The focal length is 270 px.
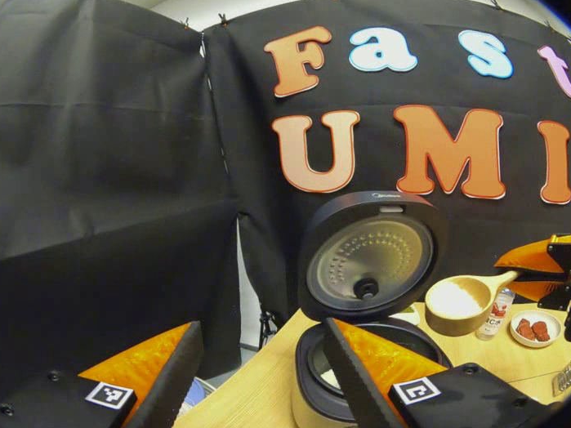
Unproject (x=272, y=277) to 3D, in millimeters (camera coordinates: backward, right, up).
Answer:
(-1126, -54, -319)

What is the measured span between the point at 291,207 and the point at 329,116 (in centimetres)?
42.2

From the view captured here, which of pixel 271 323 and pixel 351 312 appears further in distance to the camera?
pixel 271 323

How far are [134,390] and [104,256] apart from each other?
65.2 cm

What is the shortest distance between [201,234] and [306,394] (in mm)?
739

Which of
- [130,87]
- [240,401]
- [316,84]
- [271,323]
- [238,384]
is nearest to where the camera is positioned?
[240,401]

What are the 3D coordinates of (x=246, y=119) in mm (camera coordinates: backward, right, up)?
(-1011, -154, 447)

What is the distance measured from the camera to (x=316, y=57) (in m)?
0.814

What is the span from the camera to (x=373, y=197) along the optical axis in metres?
0.327

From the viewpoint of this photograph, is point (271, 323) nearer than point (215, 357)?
No

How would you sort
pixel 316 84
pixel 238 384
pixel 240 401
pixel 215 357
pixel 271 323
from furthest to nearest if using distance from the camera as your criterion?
1. pixel 271 323
2. pixel 215 357
3. pixel 316 84
4. pixel 238 384
5. pixel 240 401

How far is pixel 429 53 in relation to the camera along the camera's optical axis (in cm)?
61.7

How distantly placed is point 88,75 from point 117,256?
617mm

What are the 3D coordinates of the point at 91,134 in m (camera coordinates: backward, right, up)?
(-0.526, -0.514, 0.250)

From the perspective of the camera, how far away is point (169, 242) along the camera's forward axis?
0.765m

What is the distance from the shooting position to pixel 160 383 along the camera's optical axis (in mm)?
69

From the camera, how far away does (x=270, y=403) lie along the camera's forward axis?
0.364 meters

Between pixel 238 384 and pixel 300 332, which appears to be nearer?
pixel 238 384

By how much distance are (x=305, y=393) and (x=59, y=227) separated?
2.088ft

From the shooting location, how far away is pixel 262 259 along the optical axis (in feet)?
3.668

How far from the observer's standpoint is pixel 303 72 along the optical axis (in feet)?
2.795

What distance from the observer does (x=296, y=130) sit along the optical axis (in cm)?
92.4

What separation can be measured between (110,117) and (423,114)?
3.107 feet
